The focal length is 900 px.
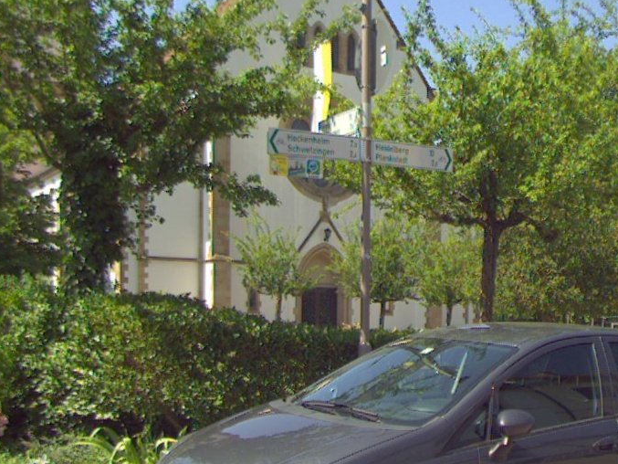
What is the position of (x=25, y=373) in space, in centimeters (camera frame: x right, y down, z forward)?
(-239, 117, 785)

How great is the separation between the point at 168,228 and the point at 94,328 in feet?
105

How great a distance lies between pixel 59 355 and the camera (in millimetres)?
7332

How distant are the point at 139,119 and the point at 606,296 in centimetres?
1586

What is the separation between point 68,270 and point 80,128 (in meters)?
1.11

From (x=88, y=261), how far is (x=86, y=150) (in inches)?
34.0

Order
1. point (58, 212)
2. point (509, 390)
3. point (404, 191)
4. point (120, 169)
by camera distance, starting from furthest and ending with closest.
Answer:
point (404, 191), point (58, 212), point (120, 169), point (509, 390)

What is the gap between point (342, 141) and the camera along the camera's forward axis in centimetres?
749

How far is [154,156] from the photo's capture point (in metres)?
7.61

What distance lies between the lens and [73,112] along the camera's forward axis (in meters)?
7.73

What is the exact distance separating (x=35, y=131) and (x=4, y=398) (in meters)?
2.22

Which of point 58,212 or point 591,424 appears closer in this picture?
point 591,424

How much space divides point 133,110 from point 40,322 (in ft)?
7.04

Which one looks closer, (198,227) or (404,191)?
(404,191)

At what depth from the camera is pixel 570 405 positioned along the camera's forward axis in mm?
5076

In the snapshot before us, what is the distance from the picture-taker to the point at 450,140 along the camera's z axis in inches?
327

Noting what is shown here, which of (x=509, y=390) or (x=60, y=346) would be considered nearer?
(x=509, y=390)

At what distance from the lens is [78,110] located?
782 centimetres

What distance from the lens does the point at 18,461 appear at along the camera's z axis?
6947mm

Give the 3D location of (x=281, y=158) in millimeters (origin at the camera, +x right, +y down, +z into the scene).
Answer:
(-190, -531, 7054)

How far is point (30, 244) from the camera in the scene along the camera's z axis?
139 feet

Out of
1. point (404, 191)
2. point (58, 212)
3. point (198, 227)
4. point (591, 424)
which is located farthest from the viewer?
point (198, 227)

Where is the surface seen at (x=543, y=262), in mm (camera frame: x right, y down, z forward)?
(5368, 653, 20145)
